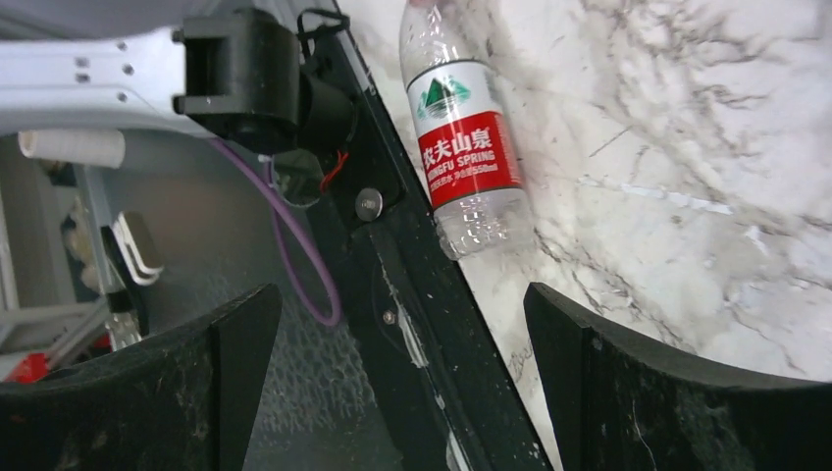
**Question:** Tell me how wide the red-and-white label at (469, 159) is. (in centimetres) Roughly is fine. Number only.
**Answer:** 6

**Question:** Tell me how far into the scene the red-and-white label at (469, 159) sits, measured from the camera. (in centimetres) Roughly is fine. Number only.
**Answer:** 27

